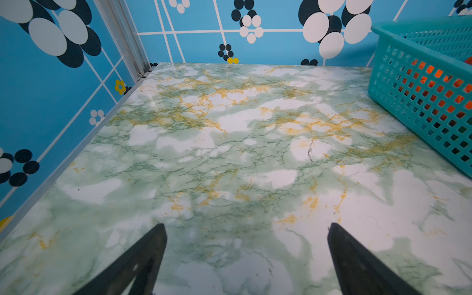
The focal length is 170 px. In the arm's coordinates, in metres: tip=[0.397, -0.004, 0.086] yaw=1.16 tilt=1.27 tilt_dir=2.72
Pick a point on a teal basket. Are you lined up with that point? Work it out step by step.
Teal basket: pixel (420, 83)
Going straight down, the gripper lands at: (243, 264)
Offset right in the picture ≈ 0.239 m
Offset up in the picture ≈ 0.174 m
Picture right, in the arm's axes = (cos(yaw), sin(yaw)) = (cos(1.16), sin(1.16)) = (0.399, 0.917)
Picture up, in the arm's axes = (-sin(yaw), cos(yaw)) = (-0.917, 0.399)
Move = offset right × picture right + offset up × picture up = 0.239 × (0.399, 0.917) + 0.174 × (-0.917, 0.399) = (-0.064, 0.289) m
Target = tip + move = (0.397, -0.004) + (-0.064, 0.289) = (0.333, 0.285) m
Length of the move = √((-0.064)² + 0.289²) = 0.296 m
Lined up (within 0.02 m)? 0.296 ≥ 0.02, so no
